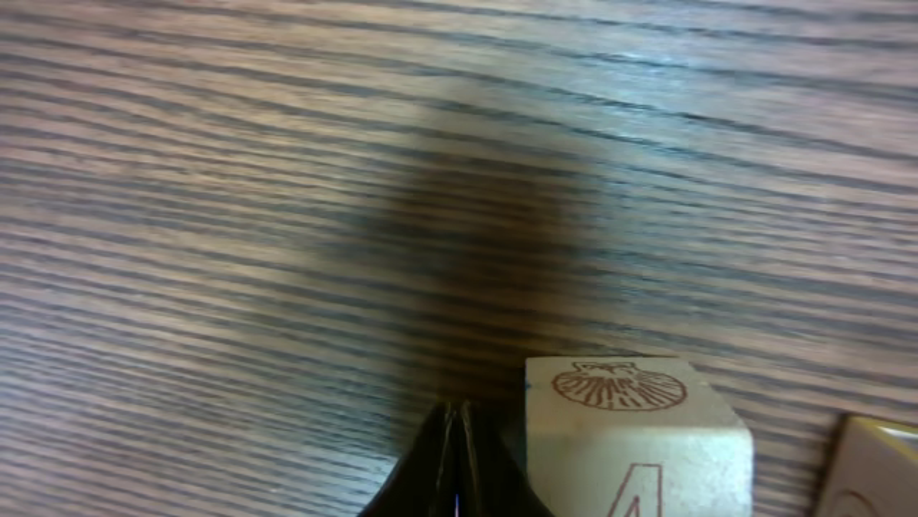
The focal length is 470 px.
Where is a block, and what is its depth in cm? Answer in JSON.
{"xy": [639, 440], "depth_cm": 6.8}
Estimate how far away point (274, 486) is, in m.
0.107
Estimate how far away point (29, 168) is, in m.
0.105
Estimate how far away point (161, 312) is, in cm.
10.5
